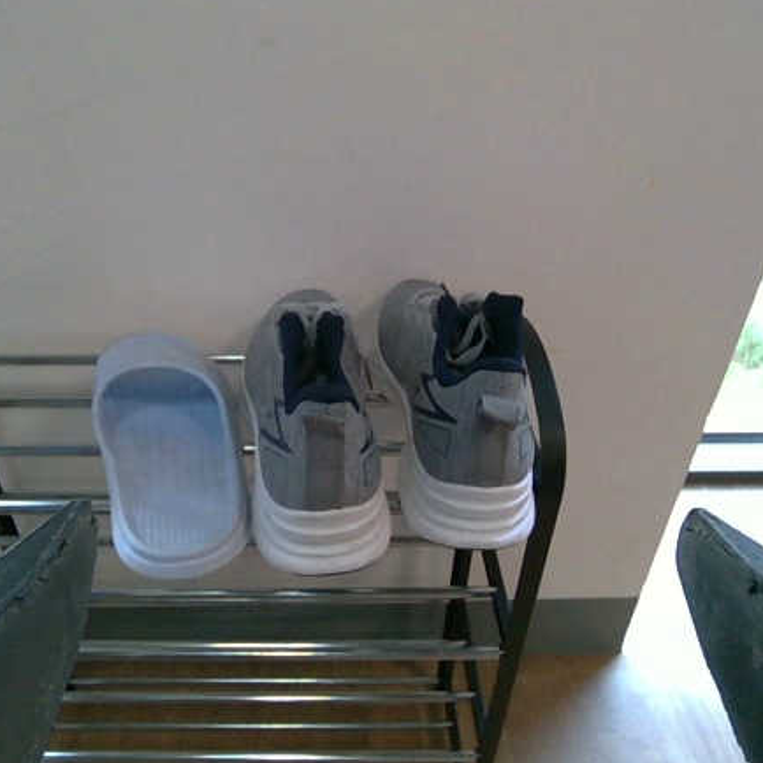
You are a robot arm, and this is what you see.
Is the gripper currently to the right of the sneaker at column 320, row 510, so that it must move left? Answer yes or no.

Yes

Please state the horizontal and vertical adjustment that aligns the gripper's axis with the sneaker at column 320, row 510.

Left: 0.015 metres and down: 0.207 metres.

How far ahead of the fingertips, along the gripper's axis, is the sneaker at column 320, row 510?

Approximately 0.237 metres.

